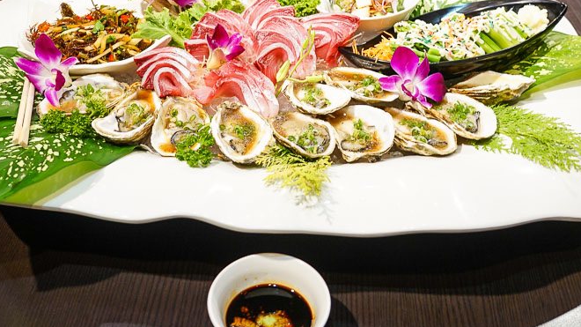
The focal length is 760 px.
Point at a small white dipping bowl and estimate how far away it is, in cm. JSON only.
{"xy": [268, 276], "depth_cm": 65.4}
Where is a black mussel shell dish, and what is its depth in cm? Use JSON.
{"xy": [474, 61], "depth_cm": 80.1}
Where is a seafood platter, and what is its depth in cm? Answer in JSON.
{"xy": [279, 89], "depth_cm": 80.4}
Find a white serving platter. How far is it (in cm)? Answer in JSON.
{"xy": [349, 186], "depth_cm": 70.2}
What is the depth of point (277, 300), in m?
0.646
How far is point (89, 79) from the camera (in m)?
0.827
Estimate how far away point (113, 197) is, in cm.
69.4
